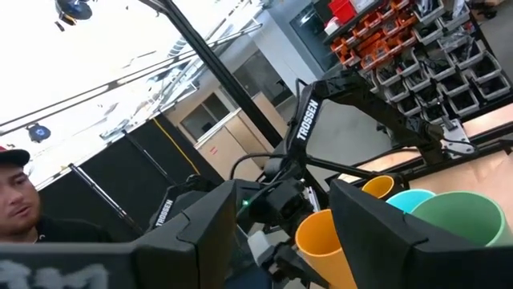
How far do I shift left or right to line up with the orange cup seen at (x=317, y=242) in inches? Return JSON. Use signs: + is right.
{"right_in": 2.9}

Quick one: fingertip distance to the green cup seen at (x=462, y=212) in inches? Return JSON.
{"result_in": 11.1}

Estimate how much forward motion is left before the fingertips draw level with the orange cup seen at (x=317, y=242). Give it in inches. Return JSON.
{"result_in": 7.6}

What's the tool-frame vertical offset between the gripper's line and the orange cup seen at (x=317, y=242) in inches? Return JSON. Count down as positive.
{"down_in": 7.7}

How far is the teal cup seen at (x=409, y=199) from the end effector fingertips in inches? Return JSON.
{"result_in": 13.7}

